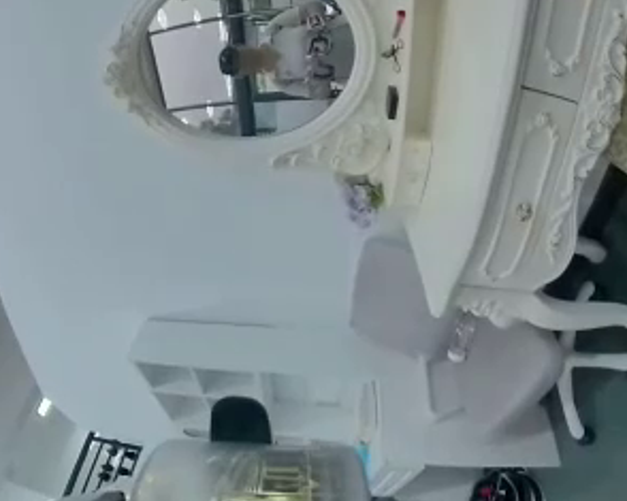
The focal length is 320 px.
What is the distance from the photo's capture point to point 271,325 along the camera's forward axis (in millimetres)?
1400

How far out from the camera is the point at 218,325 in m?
1.40

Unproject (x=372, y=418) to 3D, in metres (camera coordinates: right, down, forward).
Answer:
(0.250, 0.630, 1.135)

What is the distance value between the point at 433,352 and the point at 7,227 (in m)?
1.95

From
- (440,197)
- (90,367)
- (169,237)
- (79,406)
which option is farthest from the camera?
(79,406)

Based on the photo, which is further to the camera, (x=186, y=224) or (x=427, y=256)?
(x=186, y=224)

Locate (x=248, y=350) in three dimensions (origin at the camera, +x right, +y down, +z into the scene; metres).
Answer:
(-0.269, 0.419, 1.293)

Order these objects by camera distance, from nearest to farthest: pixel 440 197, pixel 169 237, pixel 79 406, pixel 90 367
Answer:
pixel 440 197 → pixel 169 237 → pixel 90 367 → pixel 79 406

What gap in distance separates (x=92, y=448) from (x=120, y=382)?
1950mm

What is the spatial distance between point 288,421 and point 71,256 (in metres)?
1.49

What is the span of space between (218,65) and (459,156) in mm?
661

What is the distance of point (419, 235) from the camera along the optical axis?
2.891ft

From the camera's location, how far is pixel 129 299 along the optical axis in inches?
52.83

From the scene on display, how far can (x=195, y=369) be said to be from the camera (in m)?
1.30

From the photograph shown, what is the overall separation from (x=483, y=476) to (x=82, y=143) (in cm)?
220.6

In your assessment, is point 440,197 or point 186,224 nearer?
point 440,197

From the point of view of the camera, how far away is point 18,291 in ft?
4.34

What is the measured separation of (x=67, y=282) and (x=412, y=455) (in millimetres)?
1695

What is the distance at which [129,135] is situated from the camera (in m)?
0.93

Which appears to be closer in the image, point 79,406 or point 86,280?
point 86,280

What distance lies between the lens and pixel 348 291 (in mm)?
1269

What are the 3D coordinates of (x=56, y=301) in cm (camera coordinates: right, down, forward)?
(-135.4, 20.0, 136.0)

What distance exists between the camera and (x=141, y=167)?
0.99m
